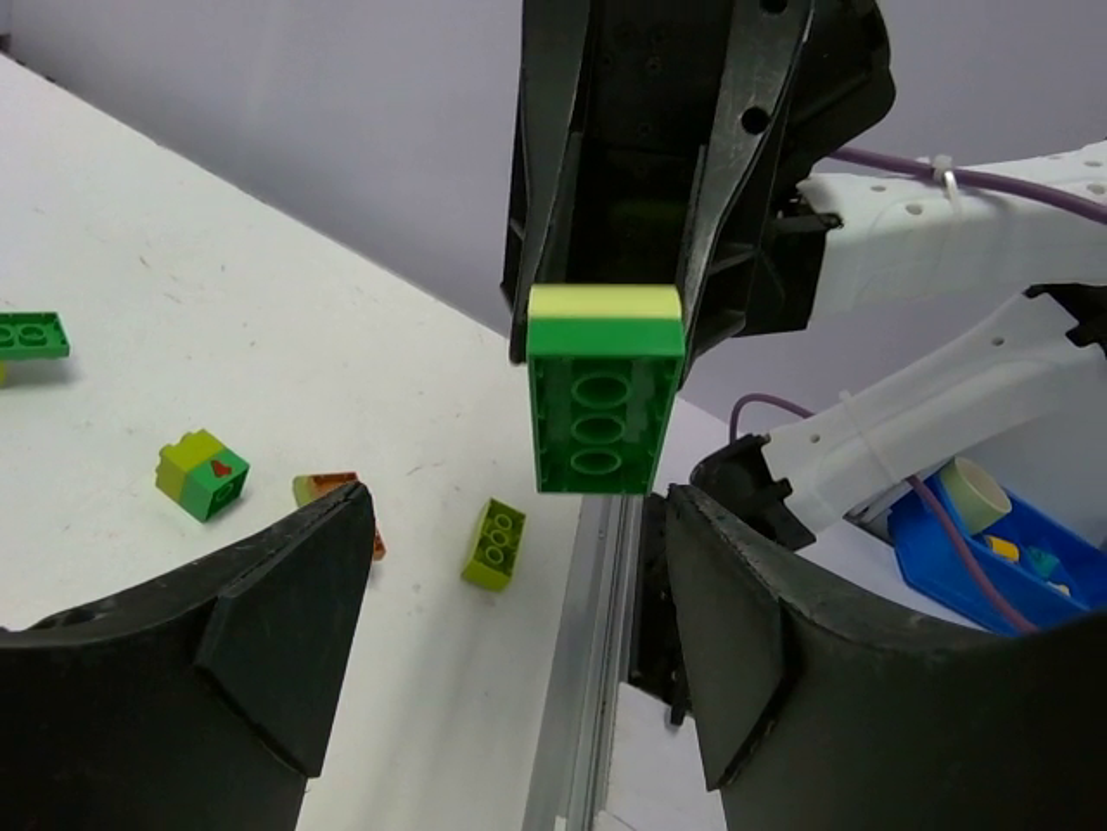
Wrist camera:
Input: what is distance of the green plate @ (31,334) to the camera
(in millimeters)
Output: The camera sees the green plate @ (31,334) at a depth of 410 mm.
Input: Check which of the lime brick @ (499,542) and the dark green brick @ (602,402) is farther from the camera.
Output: For the lime brick @ (499,542) versus the dark green brick @ (602,402), the deeper object is the lime brick.
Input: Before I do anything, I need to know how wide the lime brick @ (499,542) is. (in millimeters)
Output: A grasp on the lime brick @ (499,542) requires a jaw opening of about 30 mm.
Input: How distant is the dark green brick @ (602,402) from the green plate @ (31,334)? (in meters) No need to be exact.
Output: The vector from the green plate @ (31,334) to the dark green brick @ (602,402) has a length of 0.42 m.
